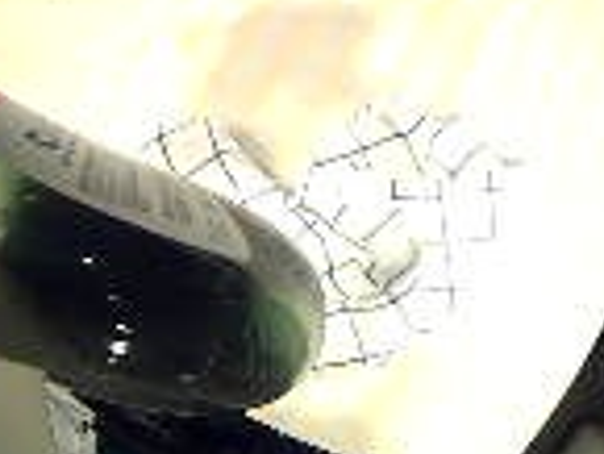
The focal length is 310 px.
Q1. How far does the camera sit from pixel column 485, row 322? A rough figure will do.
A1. 0.36 metres.

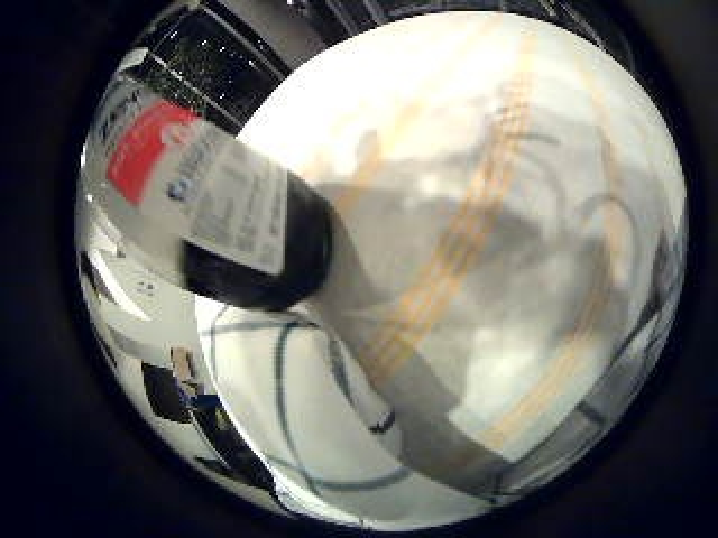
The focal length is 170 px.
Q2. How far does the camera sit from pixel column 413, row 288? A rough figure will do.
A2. 0.06 metres.

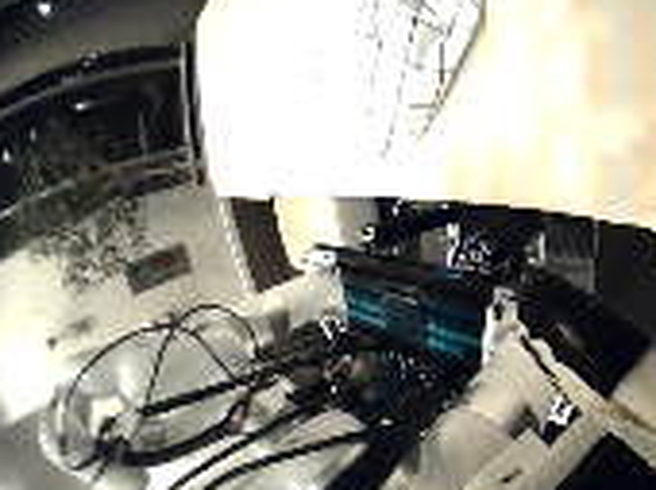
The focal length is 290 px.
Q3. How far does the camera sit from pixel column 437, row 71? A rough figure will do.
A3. 0.33 metres.

